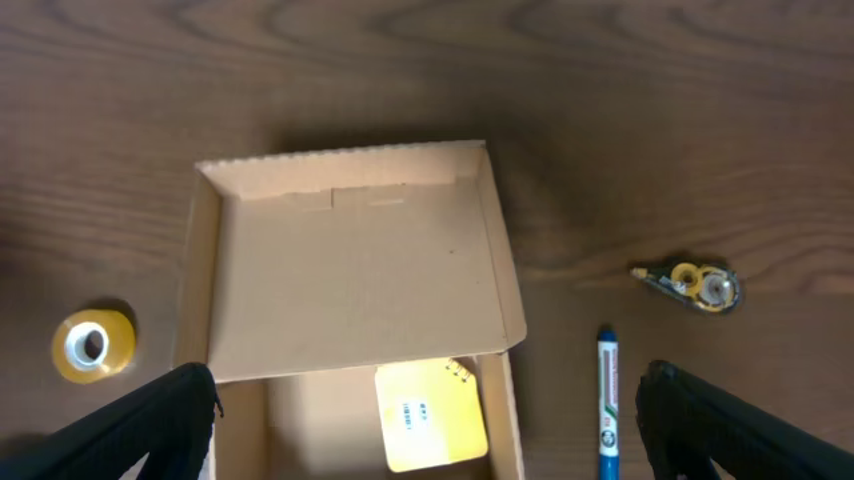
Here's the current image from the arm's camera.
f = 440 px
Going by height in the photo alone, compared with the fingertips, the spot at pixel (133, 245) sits higher.
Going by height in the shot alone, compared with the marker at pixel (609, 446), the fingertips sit higher.
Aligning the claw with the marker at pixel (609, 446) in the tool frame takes 153 mm right and 233 mm down.
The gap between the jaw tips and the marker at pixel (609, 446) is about 333 mm.
